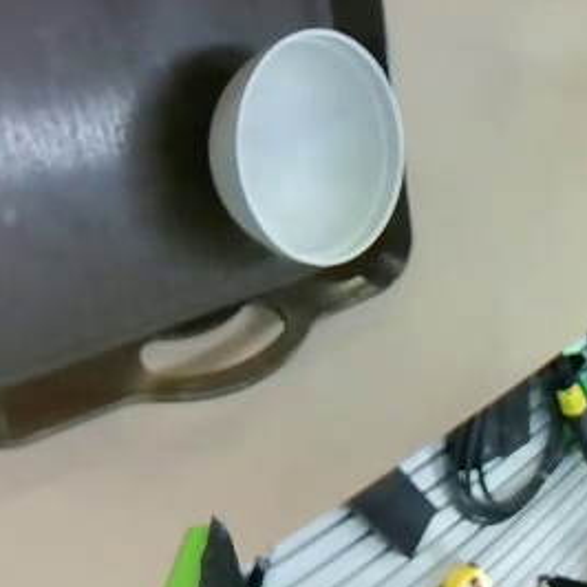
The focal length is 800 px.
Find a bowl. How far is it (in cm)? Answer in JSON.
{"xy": [305, 124], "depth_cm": 43.0}
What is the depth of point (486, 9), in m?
0.615
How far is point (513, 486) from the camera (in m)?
0.974
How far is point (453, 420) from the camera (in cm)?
58.5
